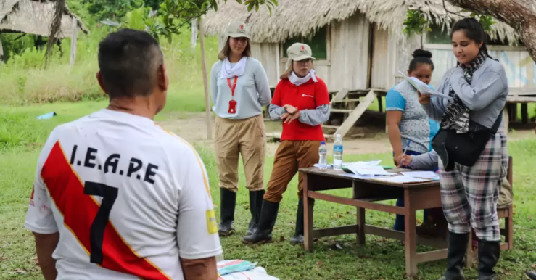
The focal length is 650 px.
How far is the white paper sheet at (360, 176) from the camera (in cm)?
548.0
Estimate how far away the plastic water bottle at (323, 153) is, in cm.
619.9
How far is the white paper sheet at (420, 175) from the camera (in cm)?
553.1
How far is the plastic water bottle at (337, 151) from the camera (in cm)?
622.7
